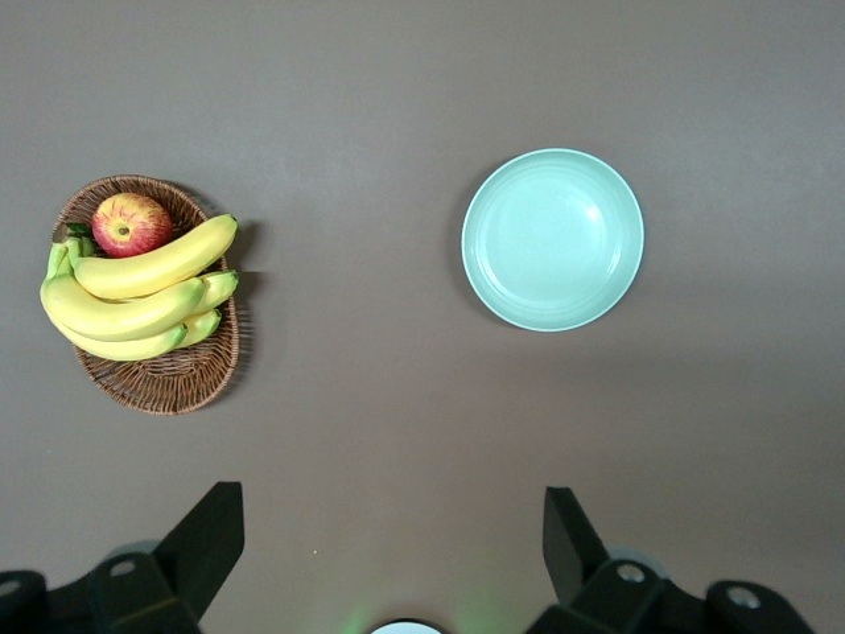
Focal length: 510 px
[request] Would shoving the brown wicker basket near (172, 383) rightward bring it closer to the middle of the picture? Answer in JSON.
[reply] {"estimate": "yes"}
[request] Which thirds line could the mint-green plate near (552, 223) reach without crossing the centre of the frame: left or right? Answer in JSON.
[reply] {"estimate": "right"}
